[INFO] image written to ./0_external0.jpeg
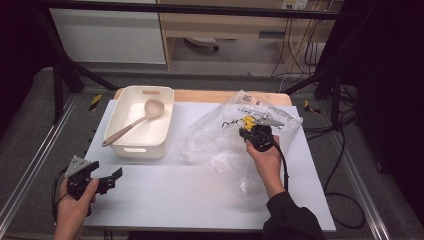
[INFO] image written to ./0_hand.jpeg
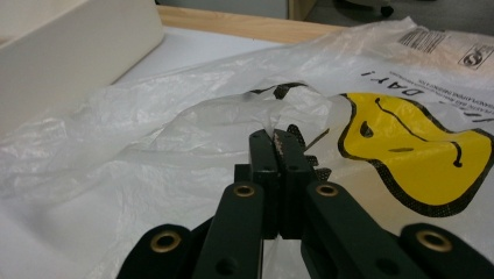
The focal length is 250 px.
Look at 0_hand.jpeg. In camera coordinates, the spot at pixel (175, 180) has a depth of 19.4 centimetres.
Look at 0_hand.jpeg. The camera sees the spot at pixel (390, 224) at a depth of 15.1 centimetres.
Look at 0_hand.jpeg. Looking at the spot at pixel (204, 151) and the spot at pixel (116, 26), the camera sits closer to the spot at pixel (204, 151).
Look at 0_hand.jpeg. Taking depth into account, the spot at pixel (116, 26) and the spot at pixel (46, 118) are 12.3 centimetres apart.
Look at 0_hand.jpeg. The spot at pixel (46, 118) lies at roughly 24.8 centimetres from the camera.
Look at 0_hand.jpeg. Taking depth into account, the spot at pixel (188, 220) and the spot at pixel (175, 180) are 3.2 centimetres apart.
